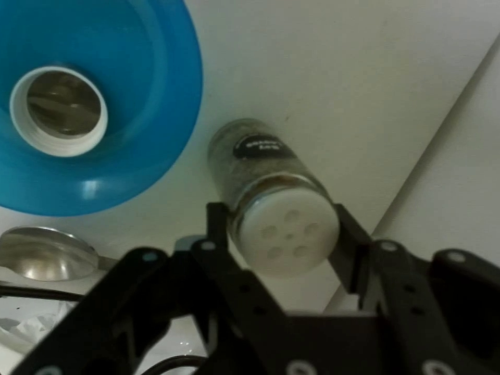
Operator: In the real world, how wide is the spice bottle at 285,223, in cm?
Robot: 3.7 centimetres
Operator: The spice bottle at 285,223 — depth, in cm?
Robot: 14.5 centimetres
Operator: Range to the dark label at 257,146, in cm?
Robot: 18.0 centimetres
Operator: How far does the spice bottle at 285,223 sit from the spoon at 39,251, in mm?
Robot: 143 millimetres
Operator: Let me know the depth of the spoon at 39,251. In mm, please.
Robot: 215 millimetres
